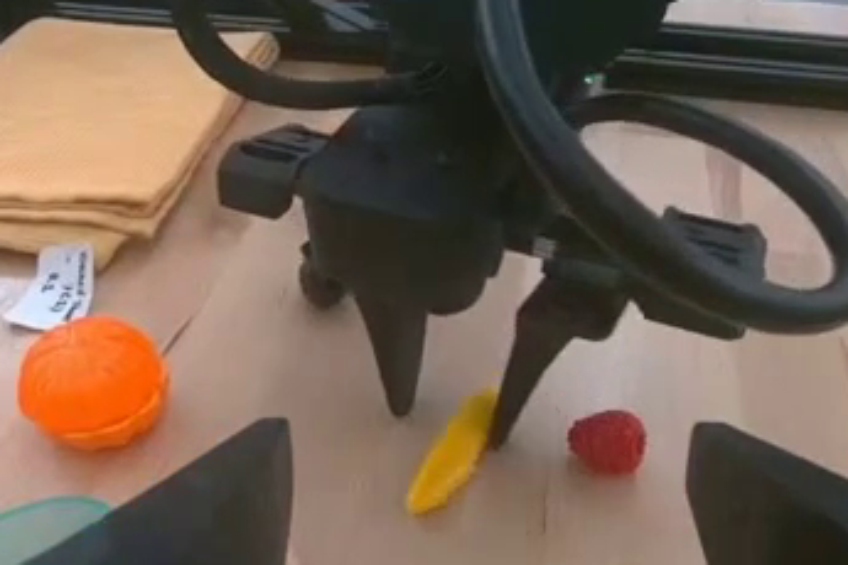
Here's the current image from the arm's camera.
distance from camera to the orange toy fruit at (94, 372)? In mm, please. about 287 mm
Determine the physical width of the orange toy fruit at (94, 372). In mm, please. about 52 mm
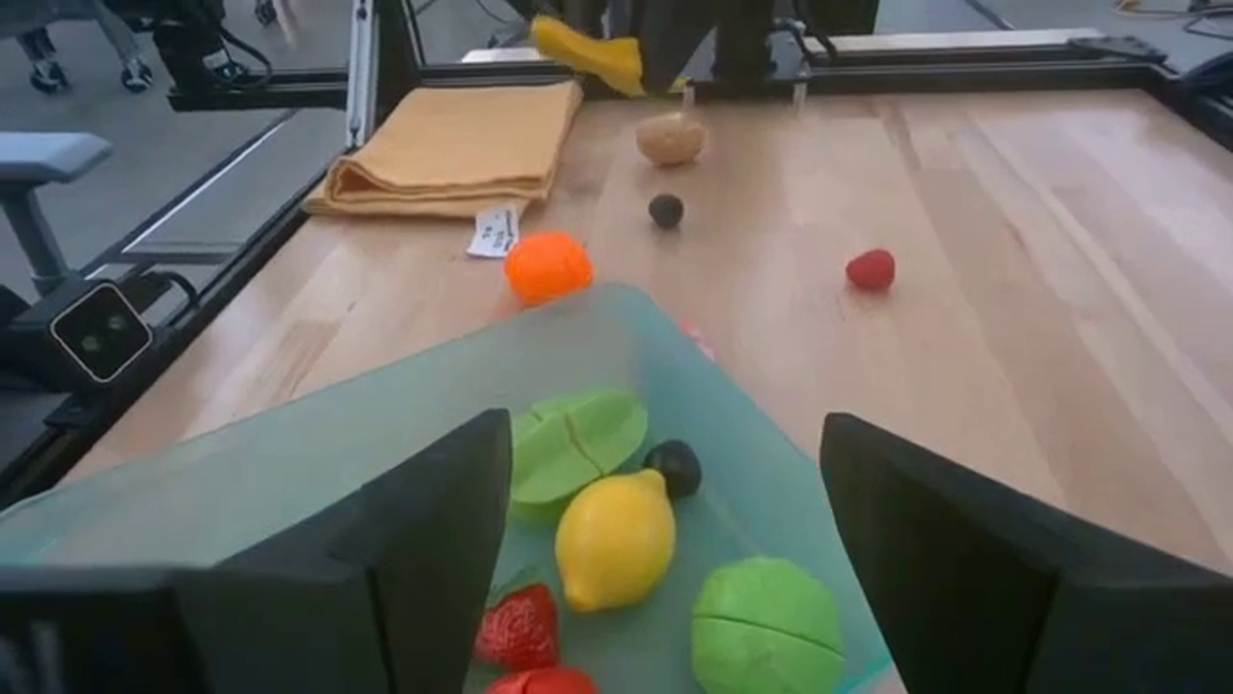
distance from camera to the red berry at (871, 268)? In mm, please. about 366 mm
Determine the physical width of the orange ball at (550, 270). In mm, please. about 47 mm
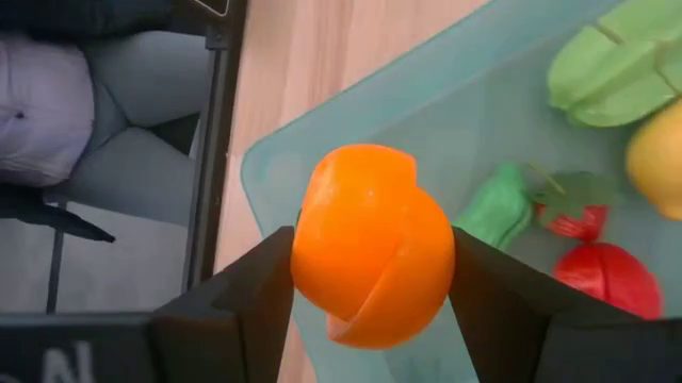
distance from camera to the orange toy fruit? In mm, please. about 84 mm
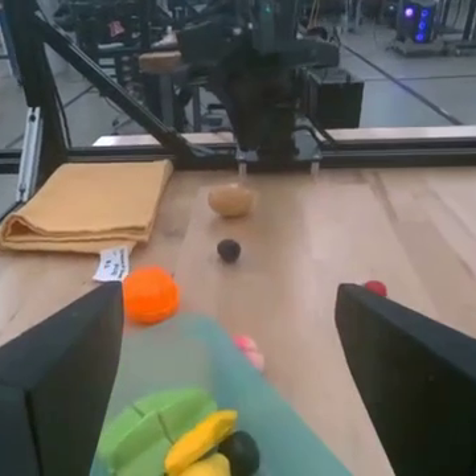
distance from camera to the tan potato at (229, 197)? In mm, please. about 515 mm
